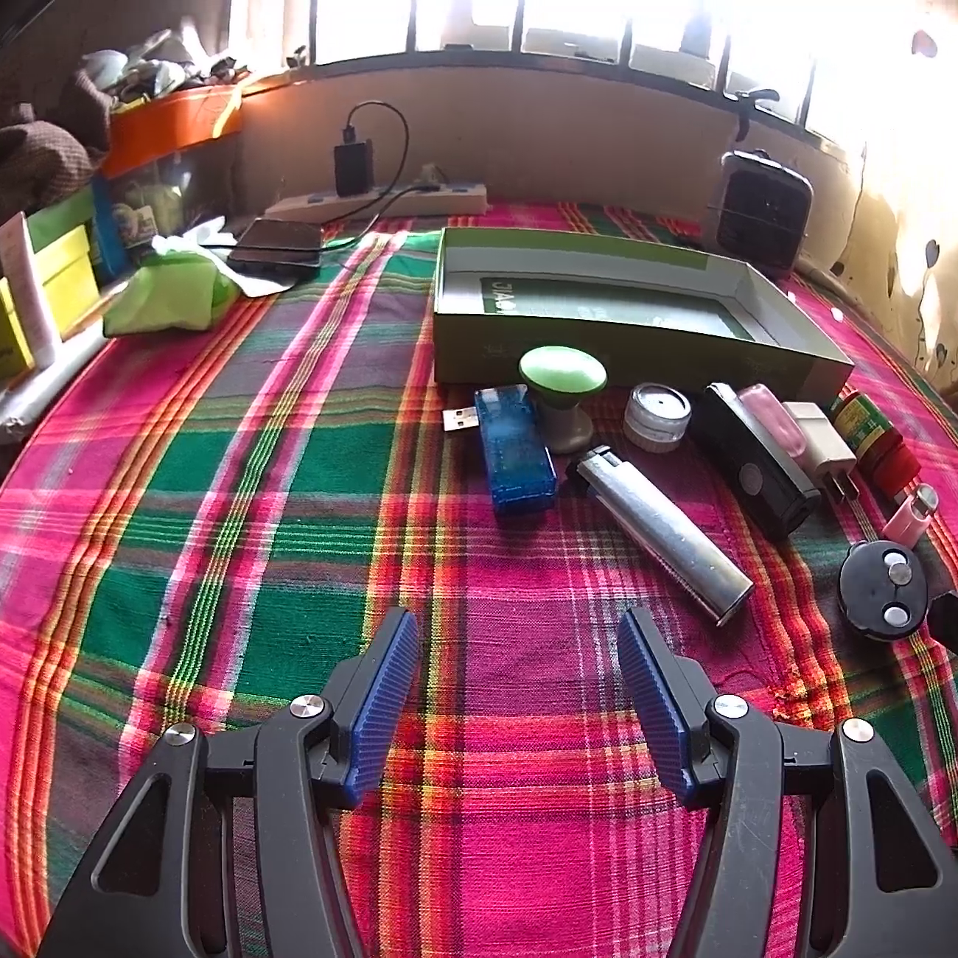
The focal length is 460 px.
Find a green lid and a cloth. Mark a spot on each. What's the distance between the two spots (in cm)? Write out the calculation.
Green lid: at (562, 373), depth ≈ 16.4 cm
Cloth: at (219, 514), depth ≈ 14.7 cm
Offset across the image ≈ 14.0 cm
Depth offset = 16.4 - 14.7 = 1.7 cm
Total distance = √(offset across the image² + depth offset²) = √(14.0² + 1.7²) = 14.1 cm
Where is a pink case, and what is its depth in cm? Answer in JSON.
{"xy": [759, 400], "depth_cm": 18.3}
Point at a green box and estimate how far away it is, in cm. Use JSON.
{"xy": [677, 317], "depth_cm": 27.6}
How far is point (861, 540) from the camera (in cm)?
16.1
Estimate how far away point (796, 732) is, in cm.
6.7
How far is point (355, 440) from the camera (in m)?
0.175
